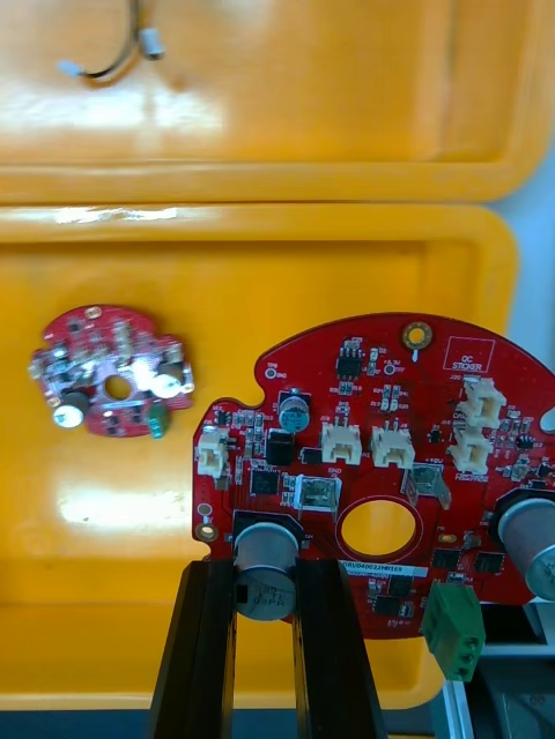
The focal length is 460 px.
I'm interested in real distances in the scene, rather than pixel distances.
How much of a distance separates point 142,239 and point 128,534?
221mm

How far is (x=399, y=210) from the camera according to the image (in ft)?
0.615

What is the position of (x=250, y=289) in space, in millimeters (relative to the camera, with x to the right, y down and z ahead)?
(-9, -40, 261)

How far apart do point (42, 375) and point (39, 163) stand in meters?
0.118

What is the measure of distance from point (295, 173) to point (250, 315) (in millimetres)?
100

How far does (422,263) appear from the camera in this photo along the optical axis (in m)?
0.256

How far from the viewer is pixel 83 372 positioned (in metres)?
0.267

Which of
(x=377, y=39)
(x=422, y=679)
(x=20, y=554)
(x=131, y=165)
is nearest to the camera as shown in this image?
(x=131, y=165)

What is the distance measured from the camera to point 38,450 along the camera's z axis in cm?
29.7

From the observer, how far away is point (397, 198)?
18.6cm

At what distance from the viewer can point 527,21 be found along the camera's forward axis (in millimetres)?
168

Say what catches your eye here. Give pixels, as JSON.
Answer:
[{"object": "circuit board", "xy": [380, 463]}]

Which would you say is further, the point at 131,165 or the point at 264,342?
the point at 264,342

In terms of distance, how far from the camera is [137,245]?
25.2 centimetres

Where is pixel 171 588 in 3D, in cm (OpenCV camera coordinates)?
(-7.1, 17.2, 33.7)

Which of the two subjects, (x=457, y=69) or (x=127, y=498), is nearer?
(x=457, y=69)

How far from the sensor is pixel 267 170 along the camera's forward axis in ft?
0.598

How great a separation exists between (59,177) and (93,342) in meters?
0.100
